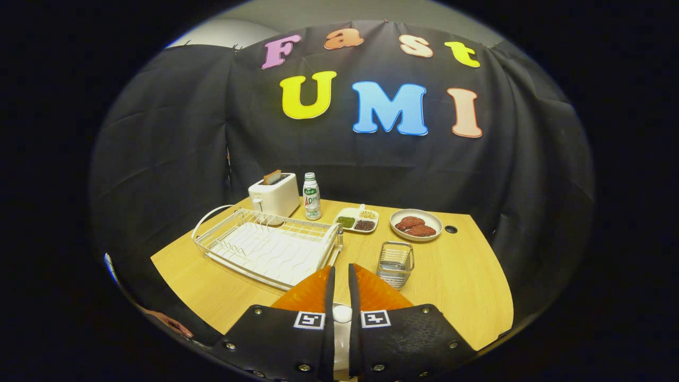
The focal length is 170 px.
What's the range from the camera to the bowl seen at column 416, row 224?
Answer:
The bowl seen at column 416, row 224 sits 23.1 in from the camera.
Distance of the toaster seen at column 275, row 194 from the lens?
Answer:
The toaster seen at column 275, row 194 has a depth from the camera of 21.9 in.
Which of the small bottle seen at column 311, row 196 and the wooden worktop seen at column 456, row 276 is at the greater distance from the camera?
Answer:
Comparing the wooden worktop seen at column 456, row 276 and the small bottle seen at column 311, row 196, the more distant object is the small bottle.
If you measured straight from the spot at column 244, row 219 to the toaster seen at column 275, row 194 with a ruler, what would you get?
Answer:
Going straight from the spot at column 244, row 219 to the toaster seen at column 275, row 194 covers 7.4 in.
the depth at the spot at column 375, row 181?
Answer:
In camera coordinates, the spot at column 375, row 181 has a depth of 32.2 in.
